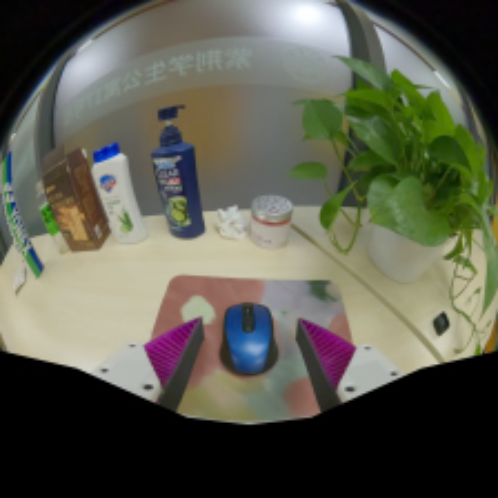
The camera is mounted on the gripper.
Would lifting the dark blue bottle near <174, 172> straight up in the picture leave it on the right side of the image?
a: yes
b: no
b
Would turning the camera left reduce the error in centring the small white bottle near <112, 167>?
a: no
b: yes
b
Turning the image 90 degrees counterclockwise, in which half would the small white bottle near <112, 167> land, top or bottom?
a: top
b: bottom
b
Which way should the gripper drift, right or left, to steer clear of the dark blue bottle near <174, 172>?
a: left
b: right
b
